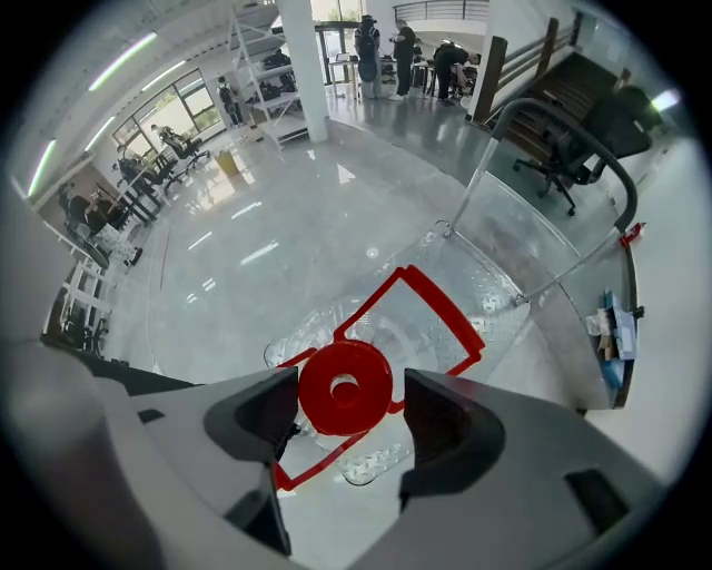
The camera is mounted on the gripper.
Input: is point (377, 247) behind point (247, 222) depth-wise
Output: No.
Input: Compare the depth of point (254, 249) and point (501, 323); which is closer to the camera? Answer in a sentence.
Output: Point (501, 323) sits closer.
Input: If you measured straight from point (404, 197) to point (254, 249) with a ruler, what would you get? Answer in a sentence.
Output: They're about 1147 millimeters apart.
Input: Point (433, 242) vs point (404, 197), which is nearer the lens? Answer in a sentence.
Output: Point (433, 242) is closer to the camera.
